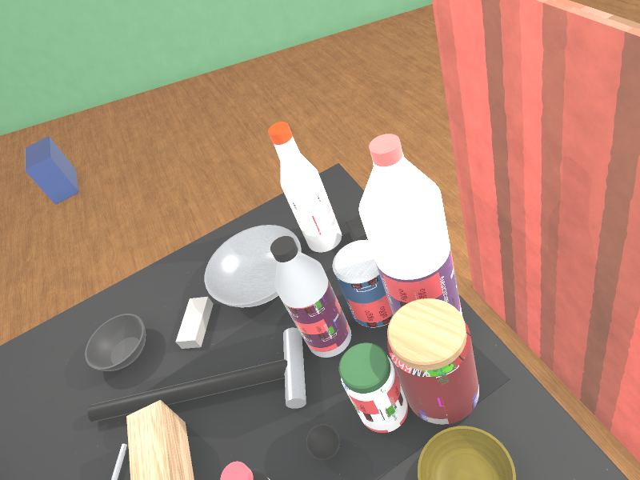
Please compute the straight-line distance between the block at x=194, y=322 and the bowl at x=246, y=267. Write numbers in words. One hundred twenty-nine millimetres.
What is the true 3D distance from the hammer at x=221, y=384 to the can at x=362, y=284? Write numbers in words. Two hundred forty-three millimetres.
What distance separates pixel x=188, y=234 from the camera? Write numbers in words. Two thousand thirty-two millimetres.
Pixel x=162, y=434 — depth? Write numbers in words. Six hundred forty millimetres.
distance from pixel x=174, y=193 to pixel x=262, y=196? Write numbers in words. Four hundred forty-one millimetres.
